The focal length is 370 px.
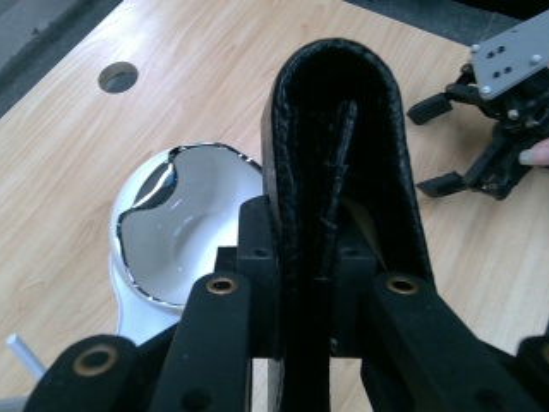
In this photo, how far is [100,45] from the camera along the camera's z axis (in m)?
0.46

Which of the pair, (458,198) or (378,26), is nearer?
(458,198)

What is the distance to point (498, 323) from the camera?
332 mm

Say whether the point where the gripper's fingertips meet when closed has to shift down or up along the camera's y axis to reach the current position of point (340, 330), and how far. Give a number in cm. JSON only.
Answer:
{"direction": "down", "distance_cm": 1.9}

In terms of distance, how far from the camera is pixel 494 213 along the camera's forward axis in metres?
0.37

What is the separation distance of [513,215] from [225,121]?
30.8 cm

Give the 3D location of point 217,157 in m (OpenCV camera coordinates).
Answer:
(-0.046, -0.039, 0.295)

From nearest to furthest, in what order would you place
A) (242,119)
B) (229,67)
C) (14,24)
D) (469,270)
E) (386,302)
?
1. (386,302)
2. (469,270)
3. (242,119)
4. (229,67)
5. (14,24)

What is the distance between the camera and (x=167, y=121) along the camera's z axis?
1.366 feet

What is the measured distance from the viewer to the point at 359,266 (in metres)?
0.08

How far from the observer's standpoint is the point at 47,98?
42.8cm

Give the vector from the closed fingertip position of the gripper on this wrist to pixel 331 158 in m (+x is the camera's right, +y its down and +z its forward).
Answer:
(0.011, -0.019, -0.023)

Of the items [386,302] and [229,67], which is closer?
[386,302]

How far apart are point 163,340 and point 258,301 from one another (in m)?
0.02

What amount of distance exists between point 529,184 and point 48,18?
1535mm

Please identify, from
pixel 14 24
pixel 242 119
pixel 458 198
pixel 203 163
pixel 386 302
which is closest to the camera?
pixel 386 302

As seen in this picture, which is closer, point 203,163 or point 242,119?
point 203,163

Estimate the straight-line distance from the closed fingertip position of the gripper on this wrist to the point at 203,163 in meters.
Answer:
0.20

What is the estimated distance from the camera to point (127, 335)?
31.3 centimetres

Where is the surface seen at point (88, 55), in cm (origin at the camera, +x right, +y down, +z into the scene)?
(-23.6, -19.0, 45.5)

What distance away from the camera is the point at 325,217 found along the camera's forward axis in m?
0.09

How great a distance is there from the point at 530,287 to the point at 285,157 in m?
0.35

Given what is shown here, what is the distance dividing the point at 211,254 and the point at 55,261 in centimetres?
15.8

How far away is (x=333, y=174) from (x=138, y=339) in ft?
0.94

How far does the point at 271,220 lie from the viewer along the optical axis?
95 millimetres

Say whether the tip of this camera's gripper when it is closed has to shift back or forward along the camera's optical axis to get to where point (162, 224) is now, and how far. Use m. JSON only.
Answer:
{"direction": "forward", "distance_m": 0.210}

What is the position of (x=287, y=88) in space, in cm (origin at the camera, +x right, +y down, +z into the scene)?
(0.3, -2.7, 8.7)
